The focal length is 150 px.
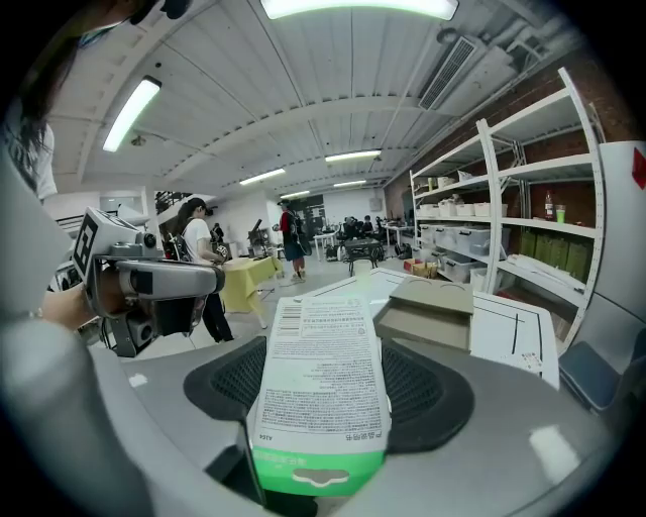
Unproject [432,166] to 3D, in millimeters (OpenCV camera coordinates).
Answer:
(1756, -1524, 1870)

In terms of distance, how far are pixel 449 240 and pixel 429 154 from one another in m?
2.502

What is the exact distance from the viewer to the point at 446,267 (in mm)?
1809

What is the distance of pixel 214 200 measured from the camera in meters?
4.525

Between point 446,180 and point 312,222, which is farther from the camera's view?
point 312,222

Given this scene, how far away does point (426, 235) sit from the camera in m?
2.321

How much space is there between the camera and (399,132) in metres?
2.525

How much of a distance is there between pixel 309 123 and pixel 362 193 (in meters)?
3.362

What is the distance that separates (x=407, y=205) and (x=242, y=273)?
14.262ft

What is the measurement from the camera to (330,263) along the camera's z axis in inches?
165.71

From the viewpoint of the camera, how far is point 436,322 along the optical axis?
343mm

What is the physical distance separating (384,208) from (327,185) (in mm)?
2188

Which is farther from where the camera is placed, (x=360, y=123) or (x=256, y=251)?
(x=256, y=251)

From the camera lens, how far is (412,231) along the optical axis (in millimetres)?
3890

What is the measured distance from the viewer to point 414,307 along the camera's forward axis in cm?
41.8

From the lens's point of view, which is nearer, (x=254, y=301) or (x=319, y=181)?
(x=254, y=301)

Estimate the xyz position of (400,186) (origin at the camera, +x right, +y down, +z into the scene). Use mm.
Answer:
(2800, -2708, 4774)

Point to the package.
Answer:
(321, 399)
